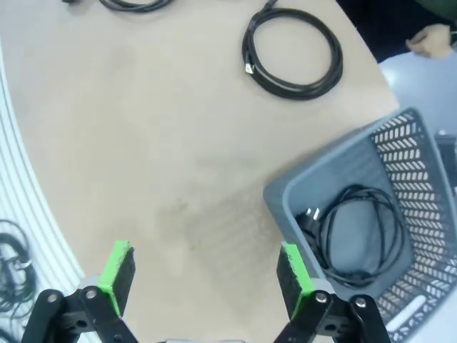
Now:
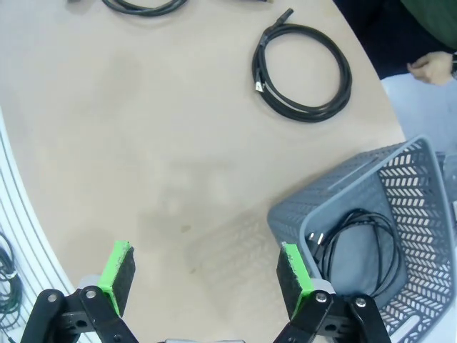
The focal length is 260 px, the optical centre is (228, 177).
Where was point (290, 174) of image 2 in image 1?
[284, 151]
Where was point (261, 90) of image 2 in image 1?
[251, 72]
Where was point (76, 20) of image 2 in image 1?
[77, 21]
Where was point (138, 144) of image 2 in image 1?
[137, 129]
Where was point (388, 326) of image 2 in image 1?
[393, 306]
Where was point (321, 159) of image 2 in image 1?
[315, 136]
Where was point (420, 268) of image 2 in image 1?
[425, 246]
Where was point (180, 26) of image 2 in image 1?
[172, 19]
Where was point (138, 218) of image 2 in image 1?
[140, 198]
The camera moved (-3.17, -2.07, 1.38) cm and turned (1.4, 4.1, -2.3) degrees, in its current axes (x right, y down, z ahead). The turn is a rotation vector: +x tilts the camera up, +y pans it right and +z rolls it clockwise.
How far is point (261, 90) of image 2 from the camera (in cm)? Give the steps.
Match in image 1: (251, 72)
Lens distortion: too large to triangulate
Estimated depth: about 33.3 cm
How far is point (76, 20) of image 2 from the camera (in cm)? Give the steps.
Match in image 1: (77, 21)
Lens distortion: too large to triangulate
Estimated depth: about 30.1 cm
